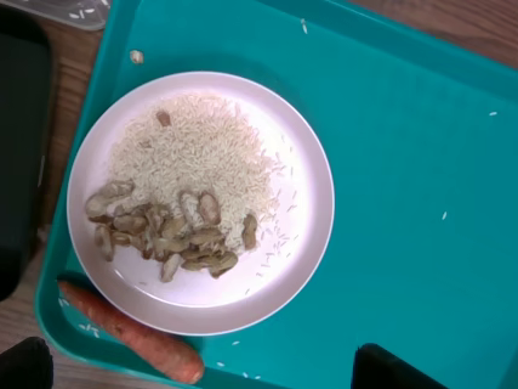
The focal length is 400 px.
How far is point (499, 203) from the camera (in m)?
0.310
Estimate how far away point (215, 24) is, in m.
0.270
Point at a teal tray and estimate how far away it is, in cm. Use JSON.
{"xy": [449, 281], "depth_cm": 32.1}
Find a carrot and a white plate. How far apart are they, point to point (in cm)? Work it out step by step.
Carrot: at (169, 354), depth ~ 29.2 cm
White plate: at (198, 305), depth ~ 30.8 cm
Difference in the image plane ~ 3.9 cm
Depth difference = 30.8 - 29.2 = 1.6 cm
Straight-line distance = sqrt(difference in the image plane**2 + depth difference**2) = sqrt(3.9**2 + 1.6**2) = 4.2 cm
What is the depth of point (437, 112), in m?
0.292
